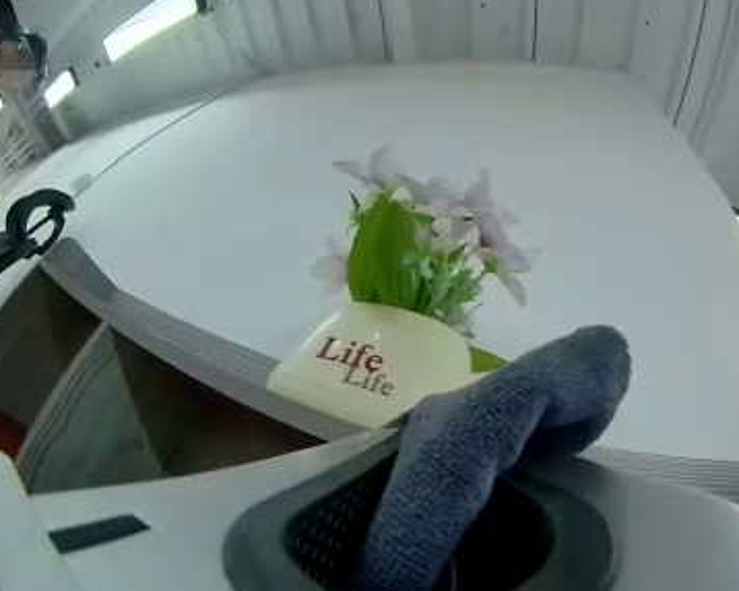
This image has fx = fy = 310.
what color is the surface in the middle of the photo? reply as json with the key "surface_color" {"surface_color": "white"}
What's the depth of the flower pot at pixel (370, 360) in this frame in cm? 16.5 cm or so.
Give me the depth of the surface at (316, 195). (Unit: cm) The camera is 53.7 cm from the surface at (316, 195).
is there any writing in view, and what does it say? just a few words yes, "life" written twice
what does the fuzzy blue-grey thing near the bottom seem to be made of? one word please fabric
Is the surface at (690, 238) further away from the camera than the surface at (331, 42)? no
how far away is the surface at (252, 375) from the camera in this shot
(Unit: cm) About 31.1 cm.
